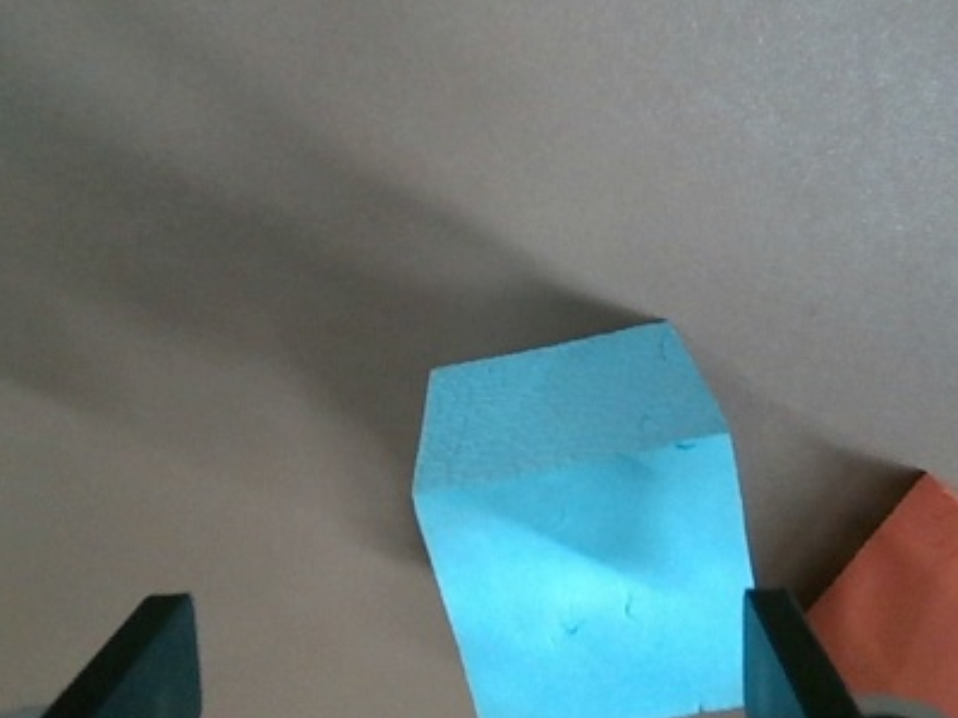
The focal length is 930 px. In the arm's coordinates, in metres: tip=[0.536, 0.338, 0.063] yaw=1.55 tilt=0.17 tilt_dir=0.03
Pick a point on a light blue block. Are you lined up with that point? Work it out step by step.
Light blue block: pixel (573, 487)
Spot straight below the gripper: (475, 577)
Gap right in the picture ≈ 0.018 m
Gap up in the picture ≈ 0.017 m
Picture right, in the arm's axes = (cos(yaw), sin(yaw)) = (cos(1.55), sin(1.55)) = (0.021, 1.000)
Picture up, in the arm's axes = (-sin(yaw), cos(yaw)) = (-1.000, 0.021)
Move = gap right * picture right + gap up * picture up = 0.018 * (0.021, 1.000) + 0.017 * (-1.000, 0.021) = (-0.017, 0.018) m
New position = tip + move = (0.536, 0.338) + (-0.017, 0.018) = (0.519, 0.356) m
Length of the move = sqrt((-0.017)^2 + 0.018^2) = 0.025 m
Lined up (within 0.02 m)? 0.025 >= 0.02, so no
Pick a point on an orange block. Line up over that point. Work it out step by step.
Orange block: pixel (956, 613)
Spot straight below the gripper: (475, 577)
Gap right in the picture ≈ 0.104 m
Gap up in the picture ≈ -0.029 m
Picture right, in the arm's axes = (cos(yaw), sin(yaw)) = (cos(1.55), sin(1.55)) = (0.021, 1.000)
Picture up, in the arm's axes = (-sin(yaw), cos(yaw)) = (-1.000, 0.021)
Move = gap right * picture right + gap up * picture up = 0.104 * (0.021, 1.000) + (-0.029) * (-1.000, 0.021) = (0.031, 0.103) m
New position = tip + move = (0.536, 0.338) + (0.031, 0.103) = (0.567, 0.441) m
Length of the move = sqrt(0.031^2 + 0.103^2) = 0.108 m
Already lined up (within 0.02 m)? 0.108 >= 0.02, so no
